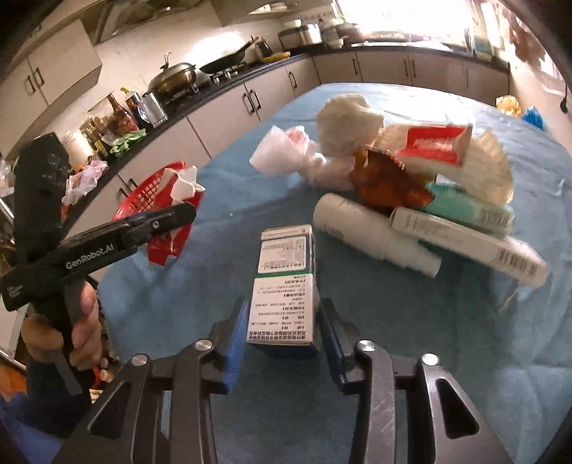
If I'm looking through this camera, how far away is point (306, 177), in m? 0.202
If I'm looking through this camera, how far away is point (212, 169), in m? 0.314
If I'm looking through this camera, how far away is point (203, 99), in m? 0.798
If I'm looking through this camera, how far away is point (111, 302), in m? 0.210
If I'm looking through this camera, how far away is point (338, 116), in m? 0.158
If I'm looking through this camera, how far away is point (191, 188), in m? 0.166
